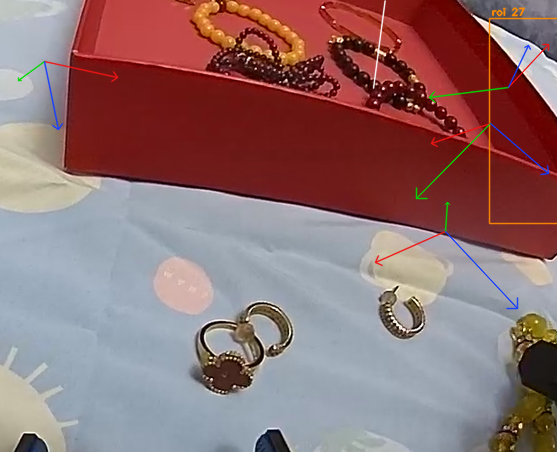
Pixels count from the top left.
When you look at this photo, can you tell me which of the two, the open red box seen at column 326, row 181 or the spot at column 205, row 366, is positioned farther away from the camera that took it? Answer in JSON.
{"estimate": "open red box seen at column 326, row 181"}
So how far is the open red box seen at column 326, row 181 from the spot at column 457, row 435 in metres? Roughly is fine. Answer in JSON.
{"estimate_m": 0.10}
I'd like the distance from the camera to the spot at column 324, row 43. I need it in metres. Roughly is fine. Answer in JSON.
{"estimate_m": 0.31}
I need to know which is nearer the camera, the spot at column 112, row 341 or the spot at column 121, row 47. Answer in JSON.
{"estimate": "spot at column 112, row 341"}
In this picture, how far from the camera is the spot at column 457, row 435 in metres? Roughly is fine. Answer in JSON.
{"estimate_m": 0.16}
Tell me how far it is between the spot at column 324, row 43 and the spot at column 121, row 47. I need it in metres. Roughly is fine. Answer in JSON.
{"estimate_m": 0.13}
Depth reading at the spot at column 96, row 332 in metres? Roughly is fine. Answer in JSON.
{"estimate_m": 0.14}
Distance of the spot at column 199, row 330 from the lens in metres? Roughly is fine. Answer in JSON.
{"estimate_m": 0.15}
